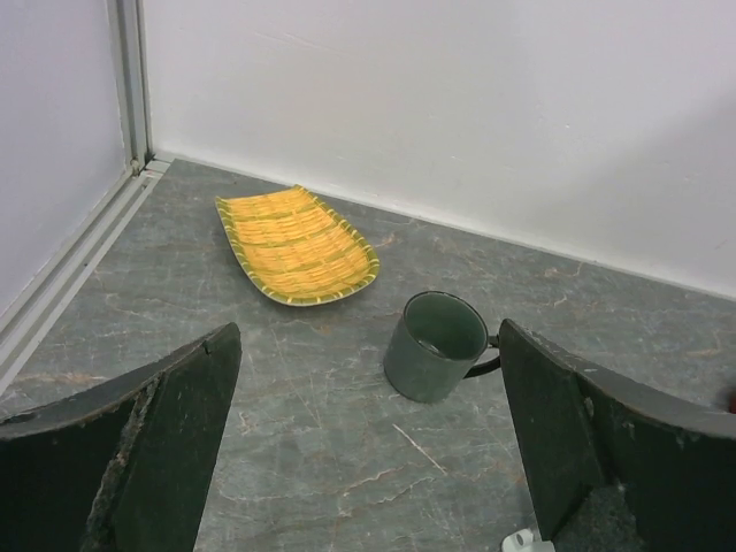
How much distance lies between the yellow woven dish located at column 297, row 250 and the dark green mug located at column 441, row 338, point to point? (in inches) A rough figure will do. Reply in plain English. The straight-line distance between the yellow woven dish located at column 297, row 250 and the dark green mug located at column 441, row 338 is 9 in.
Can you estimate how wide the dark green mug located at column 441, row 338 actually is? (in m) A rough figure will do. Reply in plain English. The span of the dark green mug located at column 441, row 338 from edge to edge is 0.12 m.
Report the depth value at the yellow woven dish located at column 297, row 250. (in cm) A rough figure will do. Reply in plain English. From the viewpoint of this photo, the yellow woven dish located at column 297, row 250 is 59 cm away.
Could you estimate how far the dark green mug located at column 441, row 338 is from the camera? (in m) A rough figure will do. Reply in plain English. The depth of the dark green mug located at column 441, row 338 is 0.51 m.
